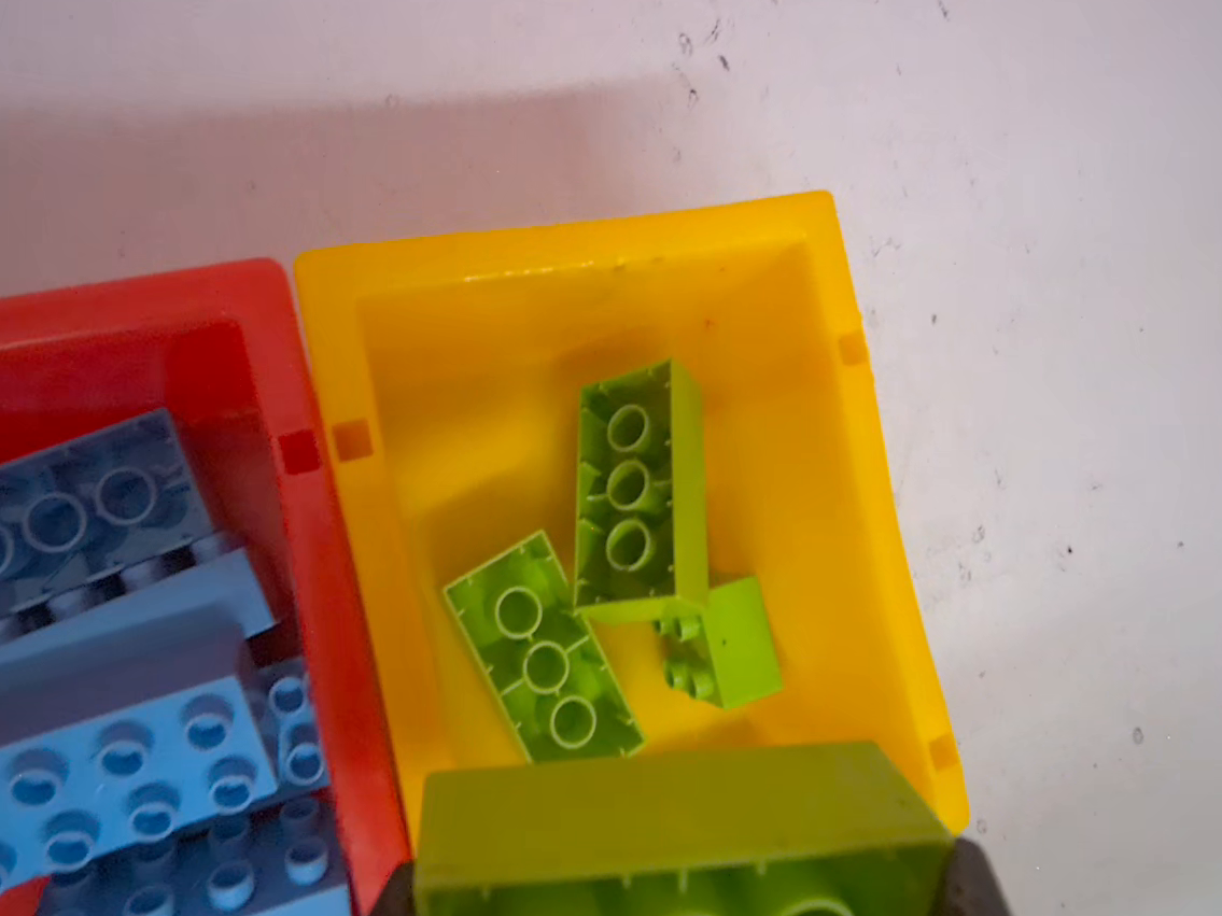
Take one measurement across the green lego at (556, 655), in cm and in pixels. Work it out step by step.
Real size ≈ 3.1 cm
Endpoints: (491, 688), (594, 637)
Apparent size = √((594 - 491)² + (688 - 637)²) = 115 px
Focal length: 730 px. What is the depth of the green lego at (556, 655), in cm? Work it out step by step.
Distance = focal length · real size / apparent size = 730 · 3.1 / 115 = 19.7 cm
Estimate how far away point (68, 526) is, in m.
0.171
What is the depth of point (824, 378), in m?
0.168
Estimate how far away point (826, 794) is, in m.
0.096
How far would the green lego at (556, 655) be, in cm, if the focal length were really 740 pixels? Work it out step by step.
Distance = focal length · real size / apparent size = 740 · 3.1 / 115 = 19.9 cm
